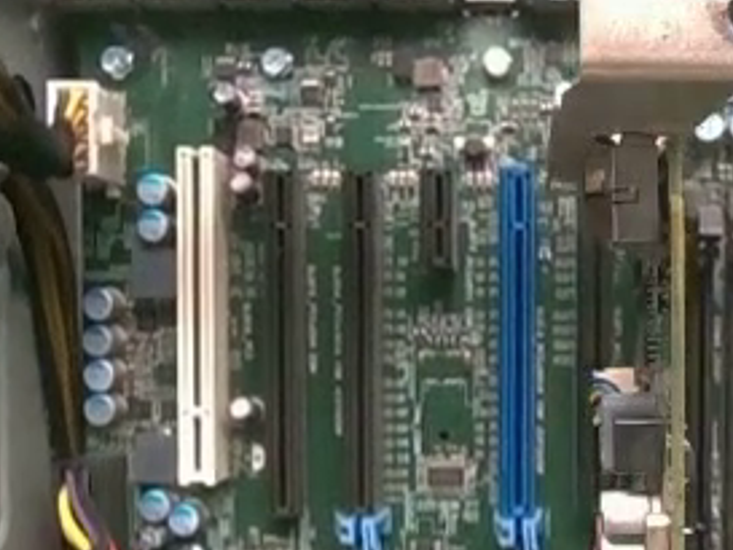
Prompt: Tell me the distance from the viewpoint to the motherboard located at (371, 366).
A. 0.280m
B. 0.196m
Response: A

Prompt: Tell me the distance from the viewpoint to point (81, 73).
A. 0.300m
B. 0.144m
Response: A

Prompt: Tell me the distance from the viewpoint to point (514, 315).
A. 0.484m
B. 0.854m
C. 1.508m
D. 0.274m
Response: D

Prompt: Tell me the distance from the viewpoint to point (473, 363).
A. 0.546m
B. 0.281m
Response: B

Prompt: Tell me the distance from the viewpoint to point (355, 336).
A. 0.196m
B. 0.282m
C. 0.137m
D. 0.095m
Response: B

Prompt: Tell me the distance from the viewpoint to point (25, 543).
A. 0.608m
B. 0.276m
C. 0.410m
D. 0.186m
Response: B

